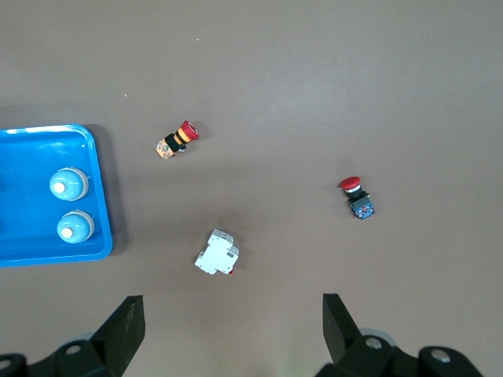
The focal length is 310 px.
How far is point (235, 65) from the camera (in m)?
0.550
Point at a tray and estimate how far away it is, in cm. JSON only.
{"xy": [31, 157], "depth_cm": 58.8}
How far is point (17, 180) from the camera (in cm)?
59.7
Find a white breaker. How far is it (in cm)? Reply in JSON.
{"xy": [217, 254], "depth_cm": 58.7}
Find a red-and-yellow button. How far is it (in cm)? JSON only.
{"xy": [175, 140], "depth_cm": 55.3}
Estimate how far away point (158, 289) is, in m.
0.643
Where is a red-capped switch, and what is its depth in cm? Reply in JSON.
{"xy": [357, 198], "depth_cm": 57.4}
